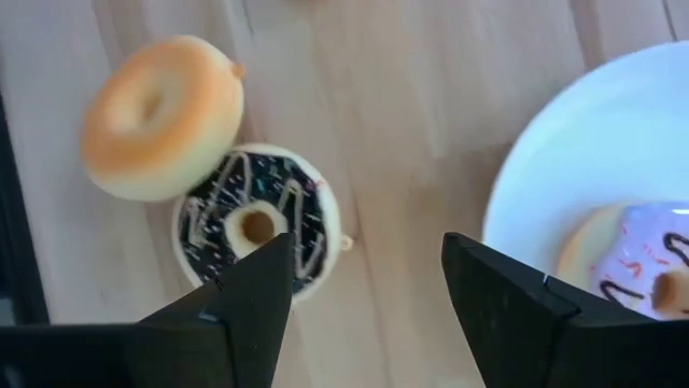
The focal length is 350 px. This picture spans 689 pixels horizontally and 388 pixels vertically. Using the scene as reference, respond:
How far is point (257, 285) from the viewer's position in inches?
2.82

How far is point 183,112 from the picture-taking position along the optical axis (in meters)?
0.144

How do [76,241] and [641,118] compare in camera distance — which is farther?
[76,241]

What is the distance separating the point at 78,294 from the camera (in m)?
0.203

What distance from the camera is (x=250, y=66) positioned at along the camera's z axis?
19.3 centimetres

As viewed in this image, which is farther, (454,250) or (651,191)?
(651,191)

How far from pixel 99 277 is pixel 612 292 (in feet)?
0.865

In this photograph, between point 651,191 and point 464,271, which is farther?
point 651,191

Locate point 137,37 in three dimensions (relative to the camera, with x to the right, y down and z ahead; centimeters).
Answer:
(-11.8, -8.9, 19.8)

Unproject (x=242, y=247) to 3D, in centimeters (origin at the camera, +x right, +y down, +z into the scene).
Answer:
(-4.8, 2.6, 16.7)

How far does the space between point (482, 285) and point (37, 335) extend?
7.9cm

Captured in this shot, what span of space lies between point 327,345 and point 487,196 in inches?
4.66

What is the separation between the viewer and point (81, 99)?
7.89 inches

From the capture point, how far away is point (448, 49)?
0.185 m

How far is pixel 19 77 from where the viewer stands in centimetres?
20.3

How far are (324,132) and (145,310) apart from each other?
145mm

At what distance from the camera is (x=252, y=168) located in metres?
0.162
